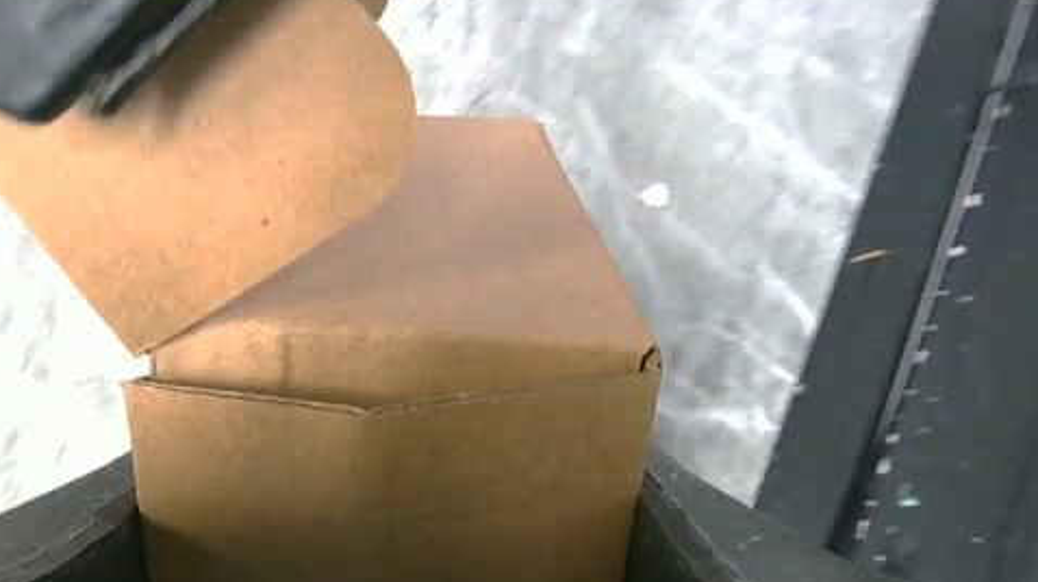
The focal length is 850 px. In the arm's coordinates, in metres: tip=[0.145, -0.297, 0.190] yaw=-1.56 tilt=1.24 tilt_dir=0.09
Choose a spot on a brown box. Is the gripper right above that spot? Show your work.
Brown box: pixel (391, 415)
Spot straight below the gripper: (415, 423)
Error right in the image: about 0.016 m (as if seen from straight overhead; perspective puts the point's pixel left of the landing spot)
Error up in the image: about -0.014 m
Image right, in the arm's axes = (cos(yaw), sin(yaw)) = (cos(-1.56), sin(-1.56)) = (0.011, -1.000)
Image up, in the arm's axes = (-sin(yaw), cos(yaw)) = (1.000, 0.011)
Move = error right * image right + error up * image up = 0.016 * (0.011, -1.000) + (-0.014) * (1.000, 0.011) = (-0.014, -0.016) m
Goal = tip + move = (0.145, -0.297) + (-0.014, -0.016) = (0.131, -0.313) m
Length of the move = sqrt((-0.014)^2 + (-0.016)^2) = 0.021 m
Lined up (within 0.02 m)? 0.021 >= 0.02, so no
